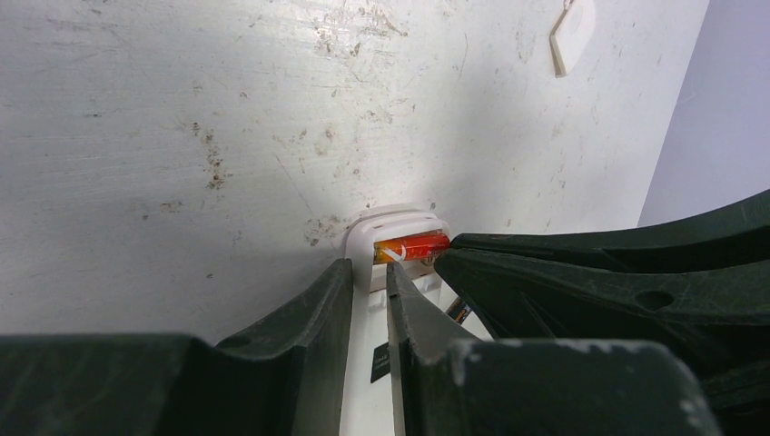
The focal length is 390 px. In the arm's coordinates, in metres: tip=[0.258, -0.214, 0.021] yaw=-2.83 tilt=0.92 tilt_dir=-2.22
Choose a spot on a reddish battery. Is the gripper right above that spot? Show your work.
Reddish battery: at (415, 247)
Going straight down, the gripper lands at: (359, 262)
Gap right in the image ≈ 0.024 m
Gap up in the image ≈ 0.001 m
Image right, in the arm's axes = (cos(yaw), sin(yaw)) = (cos(-2.83), sin(-2.83)) = (-0.952, -0.307)
Image up, in the arm's axes = (-sin(yaw), cos(yaw)) = (0.307, -0.952)
Move = gap right × image right + gap up × image up = 0.024 × (-0.952, -0.307) + 0.001 × (0.307, -0.952) = (-0.023, -0.008) m
Target = tip + move = (0.258, -0.214) + (-0.023, -0.008) = (0.235, -0.222) m
Distance to move = √((-0.023)² + (-0.008)²) = 0.024 m
Lined up (within 0.02 m)? 0.024 ≥ 0.02, so no
